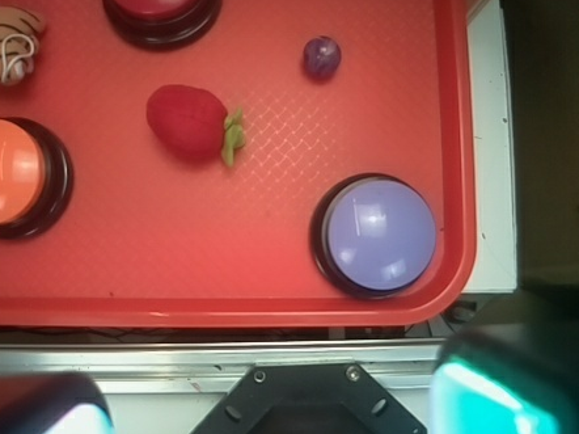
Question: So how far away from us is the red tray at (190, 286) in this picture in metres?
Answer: 0.275 m.

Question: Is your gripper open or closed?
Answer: My gripper is open.

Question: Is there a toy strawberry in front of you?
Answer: Yes, there is a strawberry-shaped toy in view.

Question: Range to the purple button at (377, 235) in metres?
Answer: 0.257 m.

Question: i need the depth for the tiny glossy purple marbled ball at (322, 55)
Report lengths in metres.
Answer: 0.284 m.

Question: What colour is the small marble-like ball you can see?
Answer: The small ball is purple.

